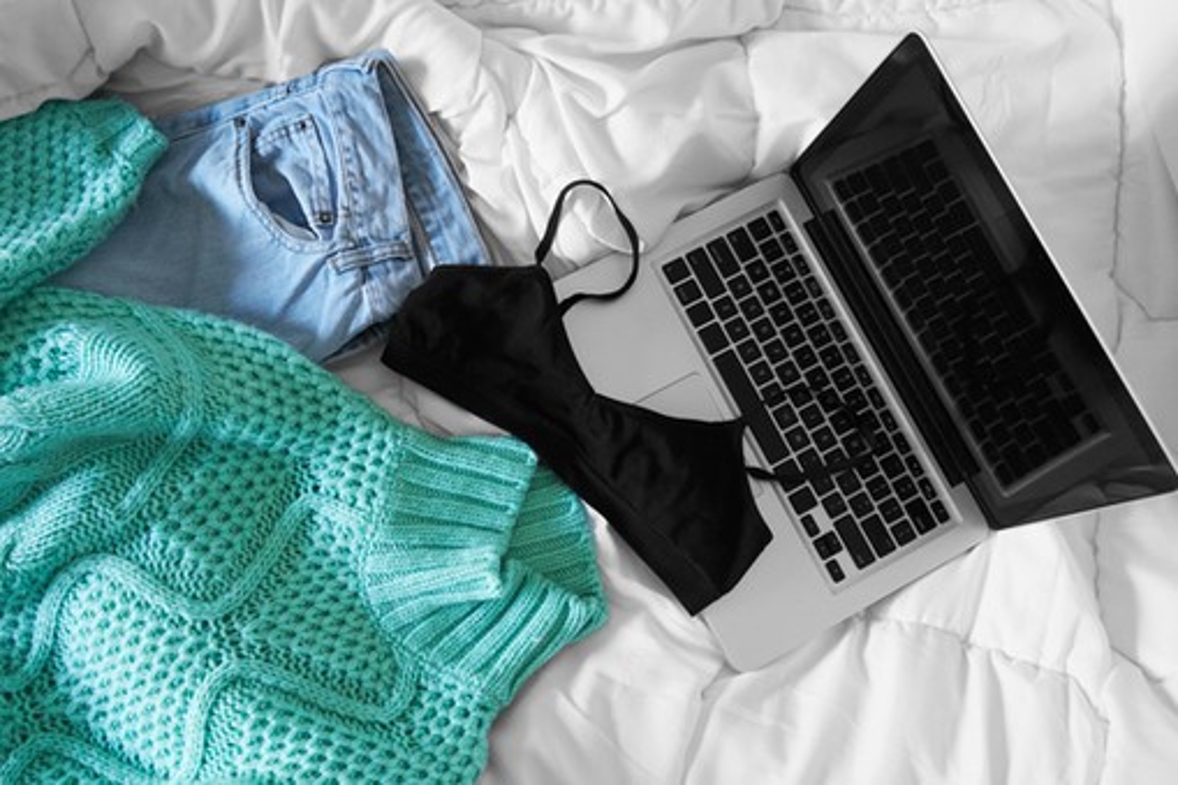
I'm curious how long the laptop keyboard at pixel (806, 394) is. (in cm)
26 cm.

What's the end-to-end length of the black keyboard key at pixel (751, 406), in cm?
9 cm.

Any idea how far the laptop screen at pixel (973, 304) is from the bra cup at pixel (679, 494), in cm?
24 cm.

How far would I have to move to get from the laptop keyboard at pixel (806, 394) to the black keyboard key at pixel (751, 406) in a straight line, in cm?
4 cm.

